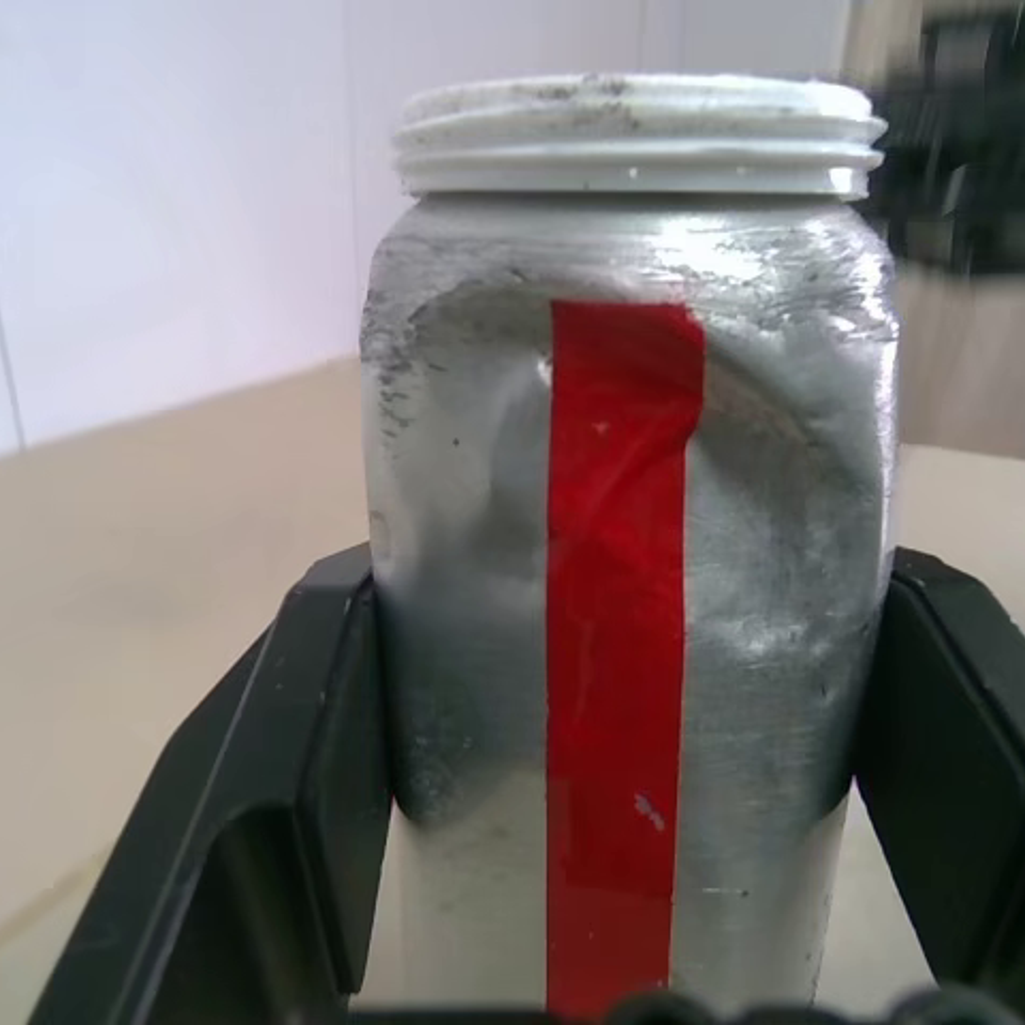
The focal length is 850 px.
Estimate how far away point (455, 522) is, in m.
0.07
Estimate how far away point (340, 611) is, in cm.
7.7
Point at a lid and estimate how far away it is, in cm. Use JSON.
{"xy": [562, 133], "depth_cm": 6.3}
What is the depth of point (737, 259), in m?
0.06
